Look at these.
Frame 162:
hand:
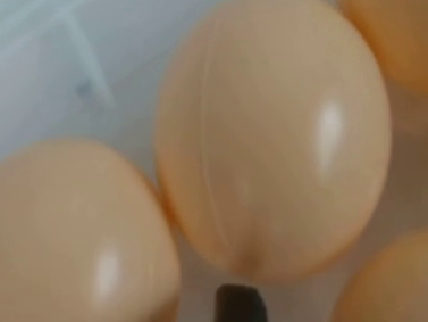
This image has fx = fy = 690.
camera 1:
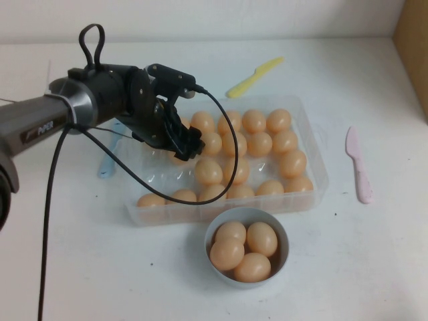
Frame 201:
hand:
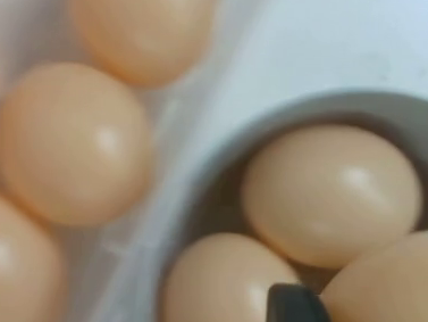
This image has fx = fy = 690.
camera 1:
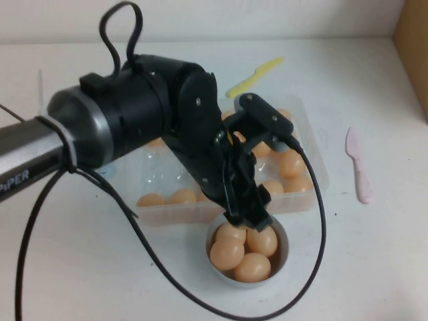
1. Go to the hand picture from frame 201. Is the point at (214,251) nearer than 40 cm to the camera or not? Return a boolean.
true
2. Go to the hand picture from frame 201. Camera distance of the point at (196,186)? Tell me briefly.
The point at (196,186) sits about 24.3 cm away.
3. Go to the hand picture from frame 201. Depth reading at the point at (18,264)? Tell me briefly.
It's roughly 18.4 cm from the lens.
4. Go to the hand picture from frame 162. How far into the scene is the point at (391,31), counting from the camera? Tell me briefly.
That's 11.8 cm.
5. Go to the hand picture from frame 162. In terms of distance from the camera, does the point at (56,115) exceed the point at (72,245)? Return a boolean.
true
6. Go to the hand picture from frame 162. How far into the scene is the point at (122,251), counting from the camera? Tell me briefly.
Around 10.2 cm.
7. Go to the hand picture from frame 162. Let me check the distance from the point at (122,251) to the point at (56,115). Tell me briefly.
approx 7.1 cm
